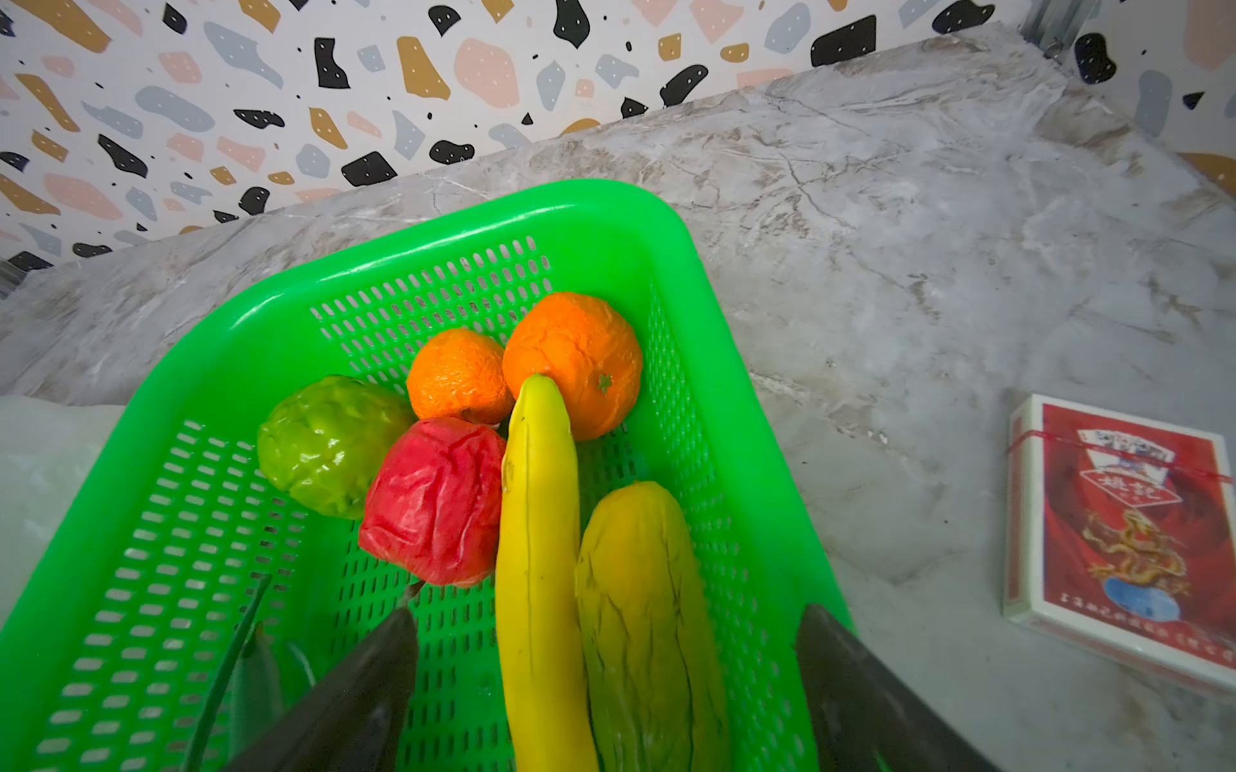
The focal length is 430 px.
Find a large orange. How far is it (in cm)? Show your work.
Location: (573, 341)
Edges: (521, 320), (634, 402)
Size in pixels = √((634 − 521)² + (402 − 320)²) = 140 px
Real size ≈ 6.8 cm
Depth = focal length × real size ÷ size in pixels = 430 × 6.8 ÷ 140 = 20.9 cm
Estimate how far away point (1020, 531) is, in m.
0.17
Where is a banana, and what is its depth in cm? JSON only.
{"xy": [538, 532], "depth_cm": 17.7}
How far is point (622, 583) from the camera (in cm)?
15.6
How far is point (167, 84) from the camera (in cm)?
41.2
